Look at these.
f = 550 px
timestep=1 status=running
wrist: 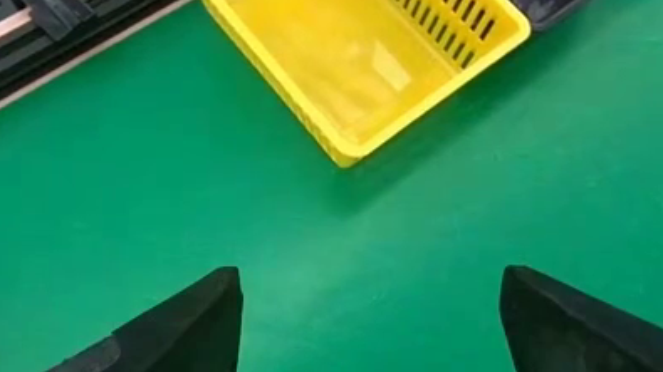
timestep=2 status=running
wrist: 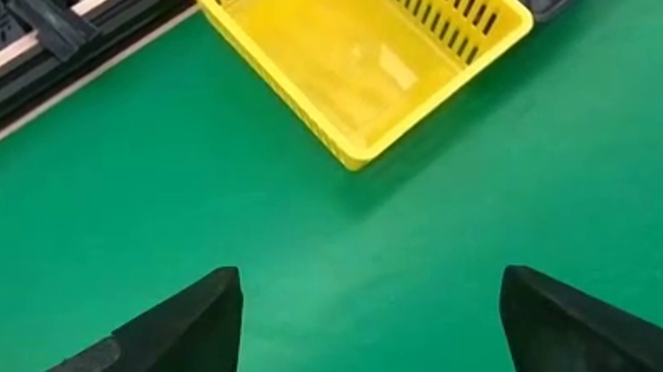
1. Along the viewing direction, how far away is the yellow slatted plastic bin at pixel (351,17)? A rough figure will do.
about 12 in
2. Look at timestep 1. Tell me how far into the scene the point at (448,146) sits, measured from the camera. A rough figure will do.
about 12 in
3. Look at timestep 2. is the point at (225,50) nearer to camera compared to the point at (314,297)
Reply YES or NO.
NO
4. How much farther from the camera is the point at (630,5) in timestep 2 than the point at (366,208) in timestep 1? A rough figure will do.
2 in
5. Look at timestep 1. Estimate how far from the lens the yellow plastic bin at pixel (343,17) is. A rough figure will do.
about 12 in
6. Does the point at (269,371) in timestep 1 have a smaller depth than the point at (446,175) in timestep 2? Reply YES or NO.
YES
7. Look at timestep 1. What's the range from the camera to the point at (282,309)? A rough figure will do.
about 10 in
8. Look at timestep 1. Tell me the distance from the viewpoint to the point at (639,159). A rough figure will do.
about 12 in
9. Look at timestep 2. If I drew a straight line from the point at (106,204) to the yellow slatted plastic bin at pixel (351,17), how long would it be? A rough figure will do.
about 7 in
